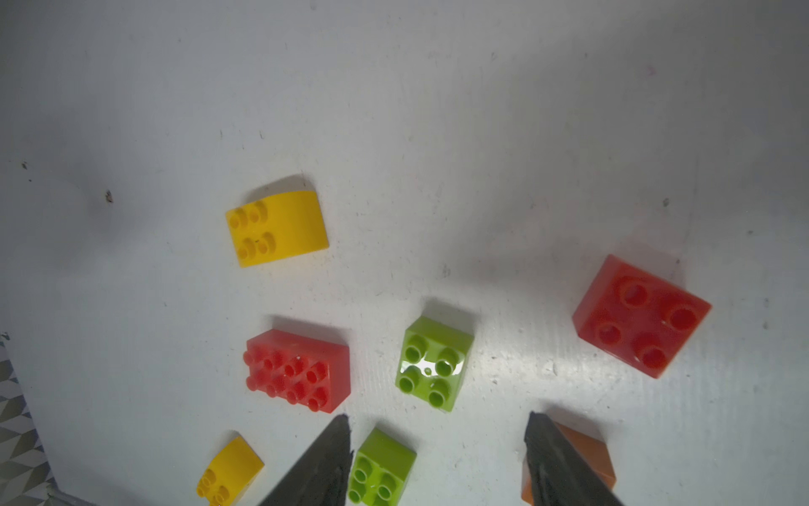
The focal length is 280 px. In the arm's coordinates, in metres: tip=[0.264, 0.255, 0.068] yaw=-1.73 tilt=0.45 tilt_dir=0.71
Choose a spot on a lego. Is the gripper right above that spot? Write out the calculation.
Lego: pixel (433, 364)
Spot straight below the gripper: (459, 362)
Gap right in the picture ≈ -0.013 m
Gap up in the picture ≈ -0.004 m
Picture right, in the arm's axes = (cos(yaw), sin(yaw)) = (cos(-1.73), sin(-1.73)) = (-0.159, -0.987)
Picture up, in the arm's axes = (-sin(yaw), cos(yaw)) = (0.987, -0.159)
Move = gap right × picture right + gap up × picture up = -0.013 × (-0.159, -0.987) + (-0.004) × (0.987, -0.159) = (-0.002, 0.013) m
Goal = tip + move = (0.264, 0.255) + (-0.002, 0.013) = (0.262, 0.268) m
Length of the move = √((-0.002)² + 0.013²) = 0.013 m
Lined up (within 0.02 m)? 0.013 < 0.02, so yes
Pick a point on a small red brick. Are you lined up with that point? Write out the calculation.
Small red brick: pixel (640, 315)
Spot straight below the gripper: (459, 362)
Gap right in the picture ≈ 0.066 m
Gap up in the picture ≈ 0.031 m
Picture right, in the arm's axes = (cos(yaw), sin(yaw)) = (cos(-1.73), sin(-1.73)) = (-0.159, -0.987)
Picture up, in the arm's axes = (-sin(yaw), cos(yaw)) = (0.987, -0.159)
Move = gap right × picture right + gap up × picture up = 0.066 × (-0.159, -0.987) + 0.031 × (0.987, -0.159) = (0.020, -0.070) m
Goal = tip + move = (0.264, 0.255) + (0.020, -0.070) = (0.284, 0.185) m
Length of the move = √(0.020² + (-0.070)²) = 0.073 m
Lined up (within 0.02 m)? 0.073 ≥ 0.02, so no
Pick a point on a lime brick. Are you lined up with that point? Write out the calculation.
Lime brick: pixel (379, 469)
Spot straight below the gripper: (459, 362)
Gap right in the picture ≈ -0.044 m
Gap up in the picture ≈ -0.071 m
Picture right, in the arm's axes = (cos(yaw), sin(yaw)) = (cos(-1.73), sin(-1.73)) = (-0.159, -0.987)
Picture up, in the arm's axes = (-sin(yaw), cos(yaw)) = (0.987, -0.159)
Move = gap right × picture right + gap up × picture up = -0.044 × (-0.159, -0.987) + (-0.071) × (0.987, -0.159) = (-0.063, 0.055) m
Goal = tip + move = (0.264, 0.255) + (-0.063, 0.055) = (0.201, 0.310) m
Length of the move = √((-0.063)² + 0.055²) = 0.084 m
Lined up (within 0.02 m)? 0.084 ≥ 0.02, so no
